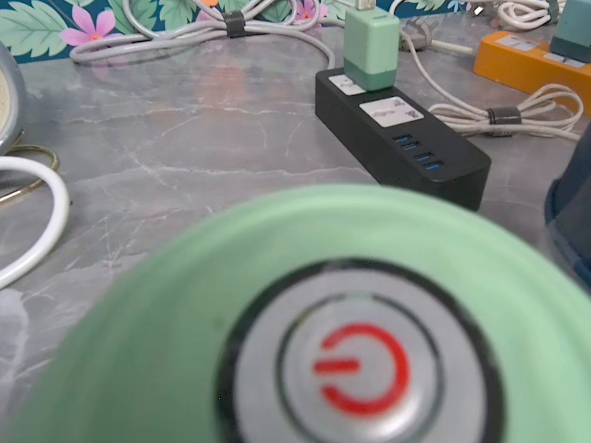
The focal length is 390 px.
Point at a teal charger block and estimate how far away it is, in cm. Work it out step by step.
Position in the image: (370, 25)
Opposite edges: (344, 48), (398, 49)
Apparent size = √((398 − 344)² + (49 − 48)²) = 54 px
True size ≈ 4.0 cm
Depth = focal length × true size ÷ apparent size = 390 × 4.0 ÷ 54 = 28.9 cm
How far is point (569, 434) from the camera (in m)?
0.06
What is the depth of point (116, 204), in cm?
23.5
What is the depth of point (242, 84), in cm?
36.8
